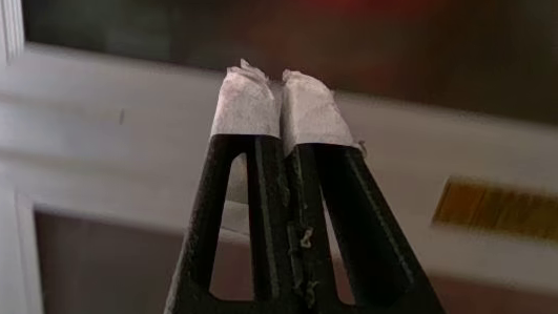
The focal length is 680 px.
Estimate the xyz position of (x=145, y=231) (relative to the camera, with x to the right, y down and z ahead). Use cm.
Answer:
(-8.2, 4.5, 40.9)

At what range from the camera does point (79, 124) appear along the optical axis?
1.190ft

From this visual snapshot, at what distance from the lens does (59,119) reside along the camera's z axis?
0.362 meters

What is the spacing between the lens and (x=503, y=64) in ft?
1.098

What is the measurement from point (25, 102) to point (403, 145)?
0.204 m

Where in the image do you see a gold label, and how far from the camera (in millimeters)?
(524, 212), 393 millimeters

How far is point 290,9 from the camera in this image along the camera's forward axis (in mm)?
322

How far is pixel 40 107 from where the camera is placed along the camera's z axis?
1.176 feet

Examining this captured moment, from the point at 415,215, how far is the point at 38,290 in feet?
0.829

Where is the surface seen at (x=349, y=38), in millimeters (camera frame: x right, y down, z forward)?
(33, -57, 330)

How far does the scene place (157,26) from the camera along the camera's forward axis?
12.98 inches

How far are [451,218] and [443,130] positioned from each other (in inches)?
2.47

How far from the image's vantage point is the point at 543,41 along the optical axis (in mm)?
327

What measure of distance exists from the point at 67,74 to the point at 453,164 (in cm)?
21.0

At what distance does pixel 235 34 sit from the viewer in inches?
13.01
